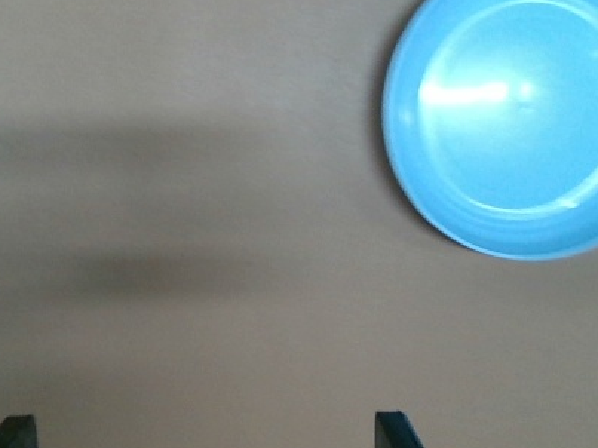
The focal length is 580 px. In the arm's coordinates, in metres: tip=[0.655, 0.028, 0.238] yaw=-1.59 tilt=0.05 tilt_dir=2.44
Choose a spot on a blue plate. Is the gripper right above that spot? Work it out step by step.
Blue plate: pixel (543, 94)
Spot straight below the gripper: (238, 242)
Offset right in the image ≈ 0.204 m
Offset up in the image ≈ 0.101 m
Image right, in the arm's axes = (cos(yaw), sin(yaw)) = (cos(-1.59), sin(-1.59)) = (-0.019, -1.000)
Image up, in the arm's axes = (-sin(yaw), cos(yaw)) = (1.000, -0.019)
Move = offset right * image right + offset up * image up = 0.204 * (-0.019, -1.000) + 0.101 * (1.000, -0.019) = (0.097, -0.206) m
New position = tip + move = (0.655, 0.028) + (0.097, -0.206) = (0.752, -0.178) m
Distance to move = sqrt(0.097^2 + (-0.206)^2) = 0.228 m
Lined up (within 0.02 m)? 0.228 >= 0.02, so no
